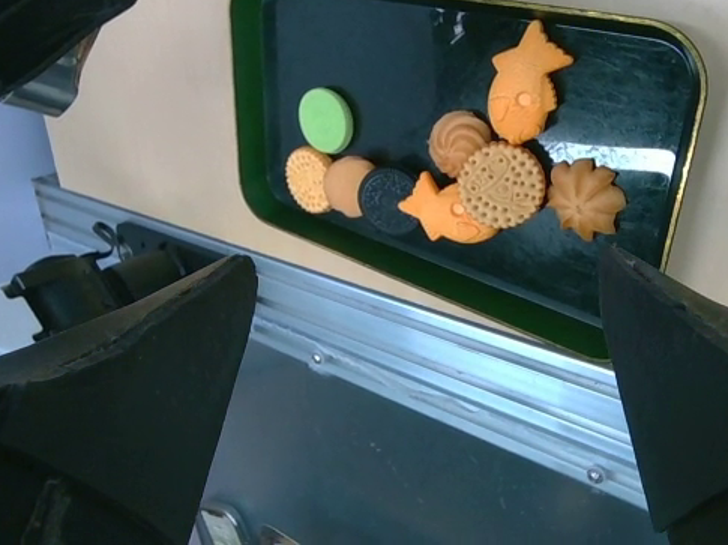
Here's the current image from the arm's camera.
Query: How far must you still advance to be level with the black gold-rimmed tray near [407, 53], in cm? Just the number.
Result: 21.2
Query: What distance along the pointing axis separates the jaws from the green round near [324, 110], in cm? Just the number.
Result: 21.5
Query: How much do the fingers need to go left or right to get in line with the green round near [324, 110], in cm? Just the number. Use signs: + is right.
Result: -7.5
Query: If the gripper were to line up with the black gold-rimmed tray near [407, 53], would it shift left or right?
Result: left
